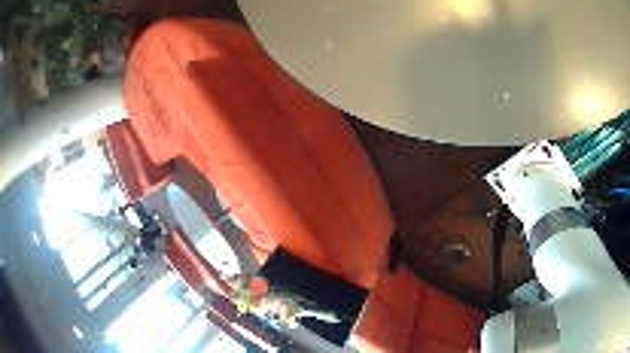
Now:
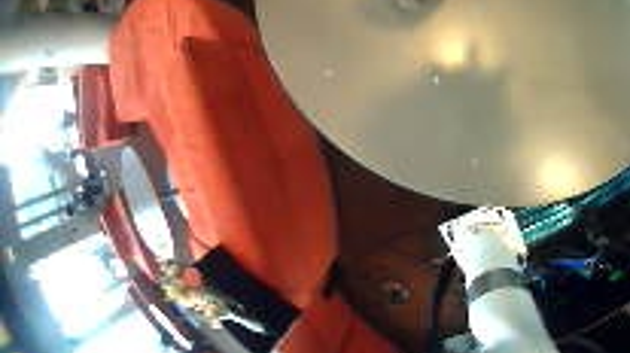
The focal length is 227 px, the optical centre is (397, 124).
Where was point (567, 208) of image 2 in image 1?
[614, 132]
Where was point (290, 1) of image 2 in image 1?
out of view
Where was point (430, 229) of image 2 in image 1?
[478, 183]
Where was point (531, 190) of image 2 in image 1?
[573, 118]
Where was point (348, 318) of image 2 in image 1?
[417, 287]
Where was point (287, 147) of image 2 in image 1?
[319, 137]
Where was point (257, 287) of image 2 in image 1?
[322, 278]
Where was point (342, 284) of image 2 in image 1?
[404, 255]
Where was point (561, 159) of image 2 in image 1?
[597, 81]
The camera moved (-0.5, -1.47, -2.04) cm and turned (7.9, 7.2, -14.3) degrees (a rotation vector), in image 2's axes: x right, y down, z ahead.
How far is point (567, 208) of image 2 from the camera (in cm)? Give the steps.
Match in image 1: (614, 132)
Lens distortion: too large to triangulate
Depth ≈ 37.3 cm
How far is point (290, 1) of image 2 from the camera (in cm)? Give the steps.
Match in image 1: out of view, so can't triangulate
Depth ≈ 33.6 cm
